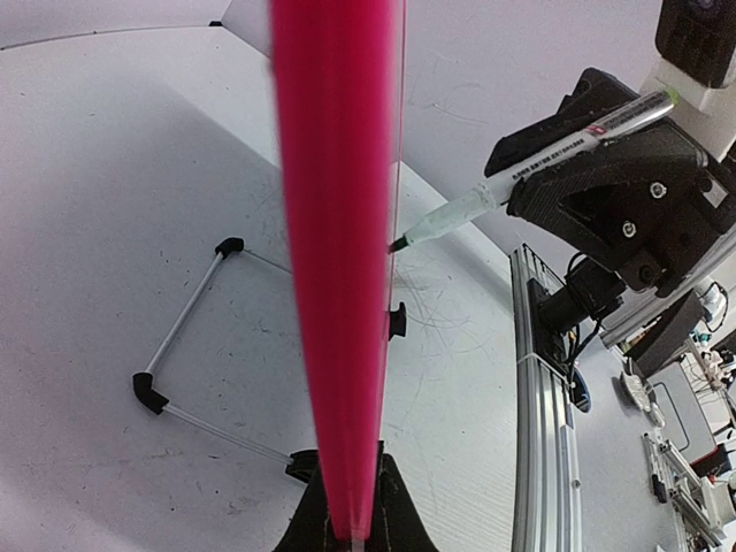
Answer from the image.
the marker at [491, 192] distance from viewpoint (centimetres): 11.4
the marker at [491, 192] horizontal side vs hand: right
